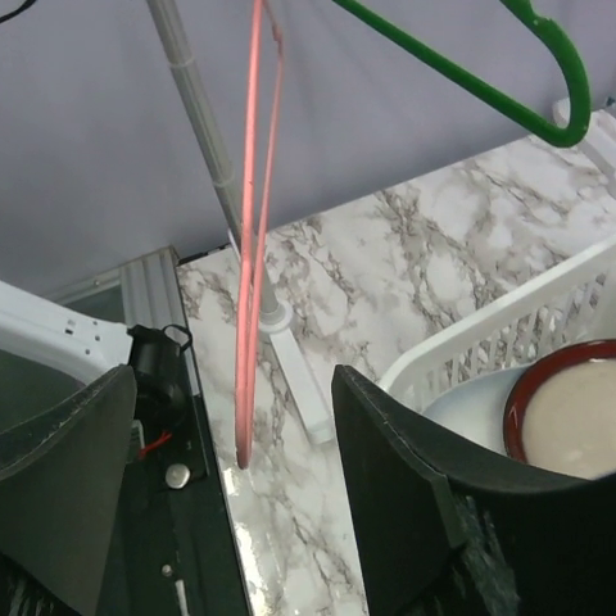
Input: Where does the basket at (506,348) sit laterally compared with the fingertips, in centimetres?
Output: 25.5 cm right.
